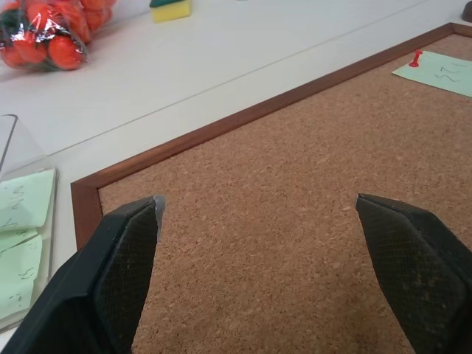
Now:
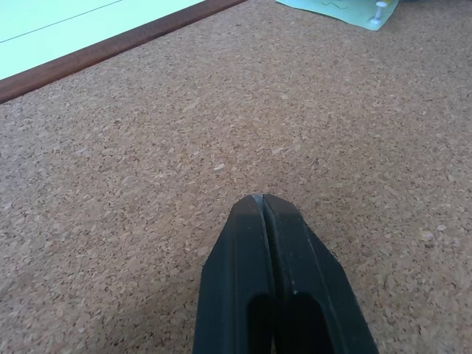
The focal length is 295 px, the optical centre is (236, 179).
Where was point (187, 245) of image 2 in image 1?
[325, 260]
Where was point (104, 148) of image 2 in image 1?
[261, 185]
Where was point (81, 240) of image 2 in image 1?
[252, 245]
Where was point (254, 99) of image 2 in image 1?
[373, 158]
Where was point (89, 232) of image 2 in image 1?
[257, 241]
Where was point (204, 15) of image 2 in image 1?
[330, 86]
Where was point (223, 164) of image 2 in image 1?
[350, 206]
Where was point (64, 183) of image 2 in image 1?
[237, 206]
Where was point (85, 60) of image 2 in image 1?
[243, 119]
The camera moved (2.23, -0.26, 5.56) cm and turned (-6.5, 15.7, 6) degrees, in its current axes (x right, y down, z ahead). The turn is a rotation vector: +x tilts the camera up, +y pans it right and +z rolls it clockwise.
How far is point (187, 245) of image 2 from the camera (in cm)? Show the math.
In image 1: (325, 260)
Lens distortion: small
Without the rotation = (325, 260) rotated by (6.5, -15.7, -6) degrees = (246, 217)
Parallax in x = 246 − 187 = 59 px
Pixels from centre = 246 − 236 = 10 px
Depth = (focal length × move right − pixels from centre × move ahead) ÷ parallax = (295 × 2.23 − 10 × 5.56) ÷ 59 = (657.85 − 55.6) ÷ 59 = 602.25 ÷ 59 = 10.2 cm
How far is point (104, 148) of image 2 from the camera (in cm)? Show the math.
In image 1: (261, 185)
Lens distortion: small
Without the rotation = (261, 185) rotated by (6.5, -15.7, -6) degrees = (178, 153)
Parallax in x = 178 − 104 = 74 px
Pixels from centre = 178 − 236 = -58 px
Depth = (focal length × move right − pixels from centre × move ahead) ÷ parallax = (295 × 2.23 − (-58) × 5.56) ÷ 74 = (657.85 − (-322.48)) ÷ 74 = 980.33 ÷ 74 = 13.2 cm
